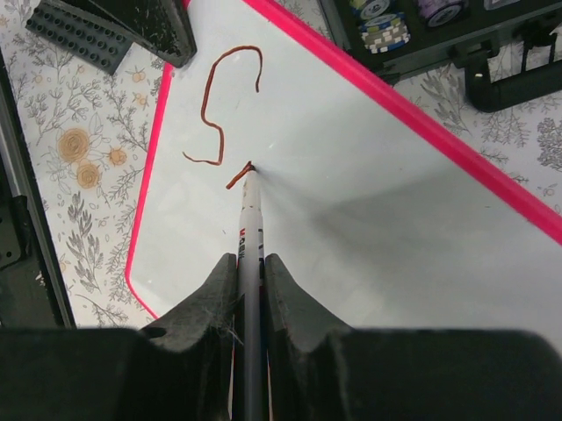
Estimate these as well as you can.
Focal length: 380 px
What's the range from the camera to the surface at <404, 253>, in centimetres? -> 16
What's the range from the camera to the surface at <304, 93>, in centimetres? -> 15
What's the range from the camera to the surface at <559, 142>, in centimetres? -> 37
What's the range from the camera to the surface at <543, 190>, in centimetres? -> 37
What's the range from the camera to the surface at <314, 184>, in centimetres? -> 17
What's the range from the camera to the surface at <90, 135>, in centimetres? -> 41
